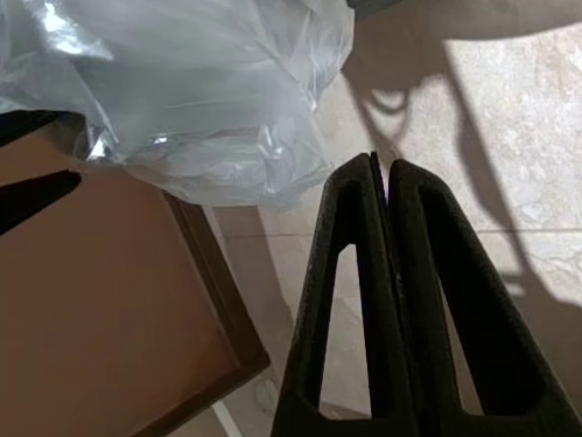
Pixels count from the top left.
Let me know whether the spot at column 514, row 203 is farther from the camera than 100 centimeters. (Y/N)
N

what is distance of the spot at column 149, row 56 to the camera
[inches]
~6.8 inches

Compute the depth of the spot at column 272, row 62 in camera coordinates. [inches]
~6.8 inches

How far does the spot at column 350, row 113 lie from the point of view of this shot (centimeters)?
~67.1 centimeters

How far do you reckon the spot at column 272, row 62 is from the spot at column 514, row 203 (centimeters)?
~42.5 centimeters

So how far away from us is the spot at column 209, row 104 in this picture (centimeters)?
~17.4 centimeters

